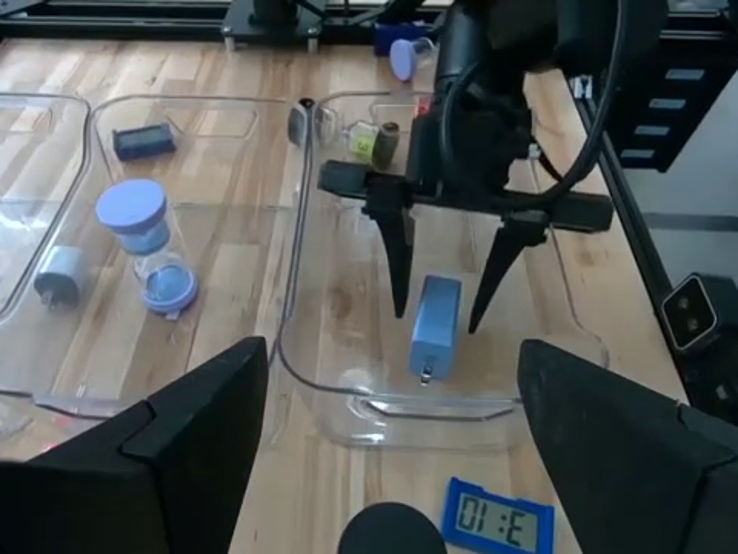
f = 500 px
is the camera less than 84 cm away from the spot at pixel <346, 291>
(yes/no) yes
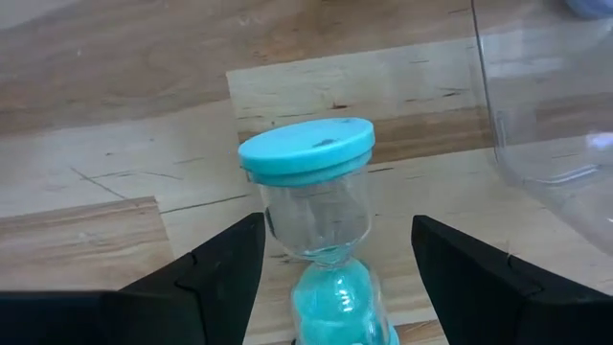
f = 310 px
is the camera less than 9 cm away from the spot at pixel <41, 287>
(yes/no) no
